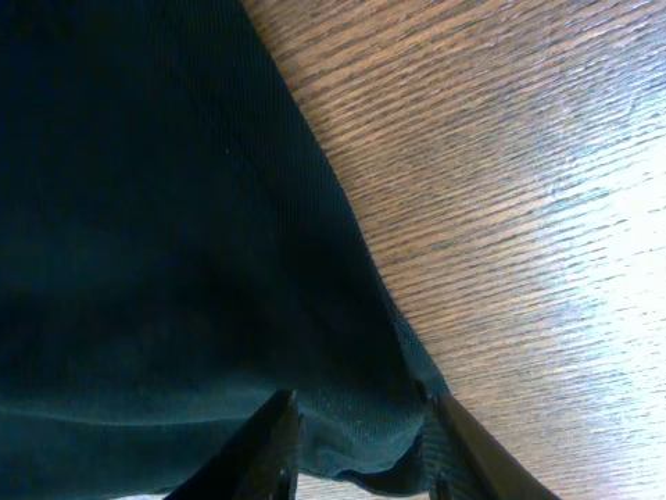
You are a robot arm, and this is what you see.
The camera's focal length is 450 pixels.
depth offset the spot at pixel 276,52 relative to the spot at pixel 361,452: -1.8 inches.
